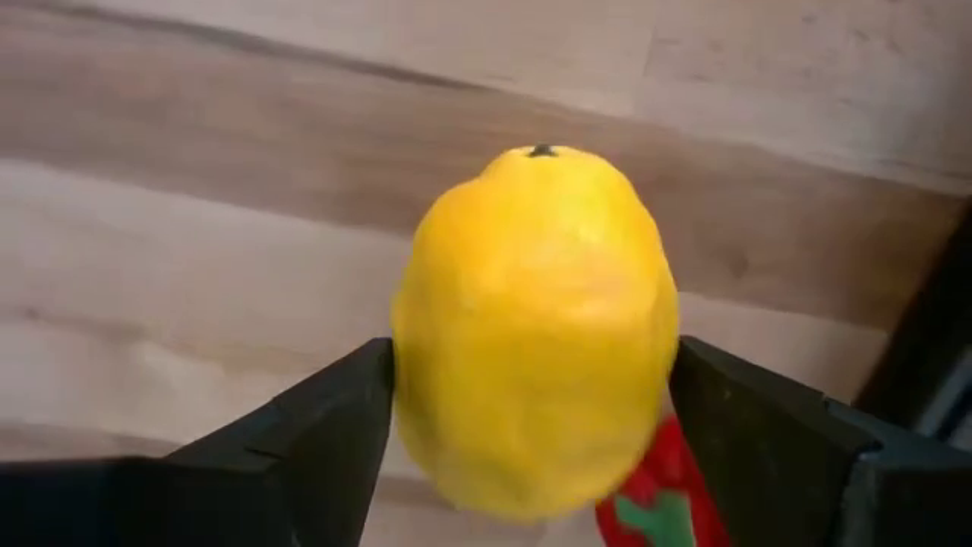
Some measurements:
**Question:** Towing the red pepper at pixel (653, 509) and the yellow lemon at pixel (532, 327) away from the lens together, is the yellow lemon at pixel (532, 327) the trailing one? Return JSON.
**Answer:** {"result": "yes"}

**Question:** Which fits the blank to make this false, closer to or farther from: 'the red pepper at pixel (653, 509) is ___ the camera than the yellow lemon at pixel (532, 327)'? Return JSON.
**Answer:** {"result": "closer to"}

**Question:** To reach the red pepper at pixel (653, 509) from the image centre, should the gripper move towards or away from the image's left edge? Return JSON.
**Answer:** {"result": "away from"}

